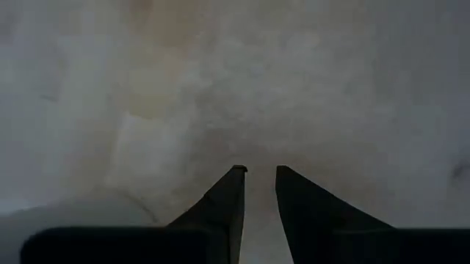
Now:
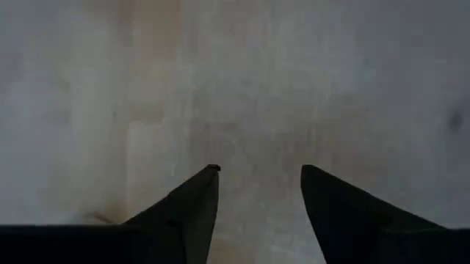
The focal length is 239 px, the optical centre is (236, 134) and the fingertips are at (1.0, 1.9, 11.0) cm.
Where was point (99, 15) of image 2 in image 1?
out of view
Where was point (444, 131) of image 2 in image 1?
[446, 178]
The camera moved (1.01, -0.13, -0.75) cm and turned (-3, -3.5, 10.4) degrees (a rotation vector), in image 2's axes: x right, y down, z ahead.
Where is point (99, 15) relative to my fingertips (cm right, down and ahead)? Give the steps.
Match in image 1: out of view, so can't triangulate
Depth ≈ 14.7 cm
Right of the camera ≈ -8.6 cm
Down from the camera ≈ -7.5 cm
From the fingertips = (right, down, depth) − fingertips = (-8.6, -7.5, 14.7) − (1.0, 1.9, 11.0) = (-9.6, -9.4, 3.7) cm
If I closed now, would that point be between the fingertips? no
